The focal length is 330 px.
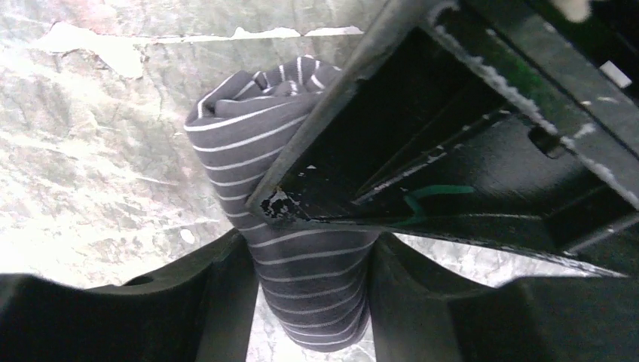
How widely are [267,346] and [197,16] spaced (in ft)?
0.593

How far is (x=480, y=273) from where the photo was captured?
19.4cm

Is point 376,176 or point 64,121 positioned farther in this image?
point 64,121

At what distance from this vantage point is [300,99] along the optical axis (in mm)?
87

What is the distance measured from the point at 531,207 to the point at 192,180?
0.122 m

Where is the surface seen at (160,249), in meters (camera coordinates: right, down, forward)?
(-0.078, 0.033, 0.153)

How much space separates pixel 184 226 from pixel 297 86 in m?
0.088

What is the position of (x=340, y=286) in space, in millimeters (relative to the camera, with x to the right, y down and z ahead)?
(5, 38, 116)

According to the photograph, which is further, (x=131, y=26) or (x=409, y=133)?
(x=131, y=26)

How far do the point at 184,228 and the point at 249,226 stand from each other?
0.058 m

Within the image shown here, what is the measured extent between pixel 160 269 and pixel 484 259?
17.3 cm

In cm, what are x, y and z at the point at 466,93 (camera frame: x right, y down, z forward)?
(2.7, -1.6, 6.3)

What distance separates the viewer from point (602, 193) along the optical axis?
73 mm

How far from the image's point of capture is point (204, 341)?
0.241ft

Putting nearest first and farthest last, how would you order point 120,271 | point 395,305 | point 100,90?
point 395,305 < point 100,90 < point 120,271

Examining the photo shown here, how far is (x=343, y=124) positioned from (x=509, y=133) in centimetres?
3.5

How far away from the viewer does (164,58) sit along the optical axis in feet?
0.375

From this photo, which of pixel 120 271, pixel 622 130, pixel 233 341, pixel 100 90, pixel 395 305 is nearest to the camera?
pixel 622 130

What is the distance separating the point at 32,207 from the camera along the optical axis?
13.3cm

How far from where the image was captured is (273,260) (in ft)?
0.372

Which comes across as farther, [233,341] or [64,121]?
[64,121]

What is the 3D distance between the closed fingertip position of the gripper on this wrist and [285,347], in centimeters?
10.1

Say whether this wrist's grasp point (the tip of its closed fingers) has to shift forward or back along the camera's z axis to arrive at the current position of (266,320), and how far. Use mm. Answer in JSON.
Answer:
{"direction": "forward", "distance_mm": 38}

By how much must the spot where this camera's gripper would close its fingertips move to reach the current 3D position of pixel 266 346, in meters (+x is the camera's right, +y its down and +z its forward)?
(-0.030, 0.083, 0.049)

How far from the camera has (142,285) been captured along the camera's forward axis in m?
0.069

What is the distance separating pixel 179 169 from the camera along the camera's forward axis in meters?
0.135

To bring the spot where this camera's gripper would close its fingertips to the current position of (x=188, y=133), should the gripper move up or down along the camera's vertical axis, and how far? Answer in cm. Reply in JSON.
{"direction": "up", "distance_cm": 3.2}
